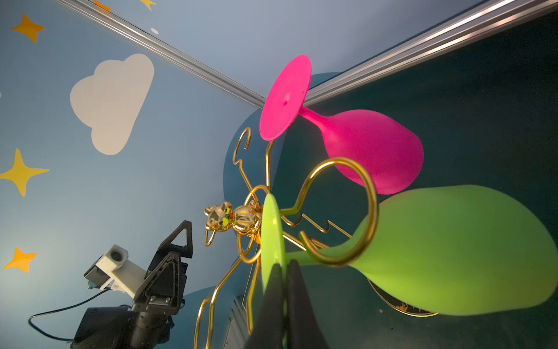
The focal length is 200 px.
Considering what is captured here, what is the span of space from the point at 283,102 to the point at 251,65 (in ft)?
1.597

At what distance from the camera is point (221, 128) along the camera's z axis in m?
0.755

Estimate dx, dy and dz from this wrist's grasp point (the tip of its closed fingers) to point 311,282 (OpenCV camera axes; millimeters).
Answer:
(78, 230, 383)

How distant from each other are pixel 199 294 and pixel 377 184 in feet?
2.569

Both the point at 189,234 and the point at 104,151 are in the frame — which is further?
the point at 104,151

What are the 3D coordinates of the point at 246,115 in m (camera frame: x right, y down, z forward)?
(-0.139, -0.168, 0.806)

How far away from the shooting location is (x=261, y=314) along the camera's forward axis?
6.4 centimetres

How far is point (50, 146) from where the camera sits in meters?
0.530

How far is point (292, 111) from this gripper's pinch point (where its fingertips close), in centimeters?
10.9

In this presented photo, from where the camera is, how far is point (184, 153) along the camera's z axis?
2.274ft

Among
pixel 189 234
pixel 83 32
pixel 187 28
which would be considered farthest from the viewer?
pixel 83 32

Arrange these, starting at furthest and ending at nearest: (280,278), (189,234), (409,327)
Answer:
(189,234), (409,327), (280,278)

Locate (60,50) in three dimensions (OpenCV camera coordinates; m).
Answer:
(-0.608, -0.279, 0.539)

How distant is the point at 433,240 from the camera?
109mm

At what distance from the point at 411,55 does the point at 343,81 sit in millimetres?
148

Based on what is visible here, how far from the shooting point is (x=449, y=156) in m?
0.317

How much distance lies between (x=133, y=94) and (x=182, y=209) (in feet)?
1.262

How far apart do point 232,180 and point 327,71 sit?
0.500 meters

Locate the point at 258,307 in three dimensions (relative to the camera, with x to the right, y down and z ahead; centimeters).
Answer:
(-7.2, 44.3, 62.7)

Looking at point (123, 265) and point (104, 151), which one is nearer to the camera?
point (123, 265)

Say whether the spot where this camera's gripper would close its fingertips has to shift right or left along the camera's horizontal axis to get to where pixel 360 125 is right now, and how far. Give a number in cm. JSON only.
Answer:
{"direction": "right", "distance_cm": 8.1}

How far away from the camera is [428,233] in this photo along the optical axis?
0.110 m

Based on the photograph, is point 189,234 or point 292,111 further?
point 189,234

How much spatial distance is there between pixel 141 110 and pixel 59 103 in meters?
0.187

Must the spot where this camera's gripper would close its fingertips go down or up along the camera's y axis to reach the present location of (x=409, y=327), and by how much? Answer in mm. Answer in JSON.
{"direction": "down", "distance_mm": 189}

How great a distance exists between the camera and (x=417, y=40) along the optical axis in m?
0.335

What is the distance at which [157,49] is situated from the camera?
0.636 m
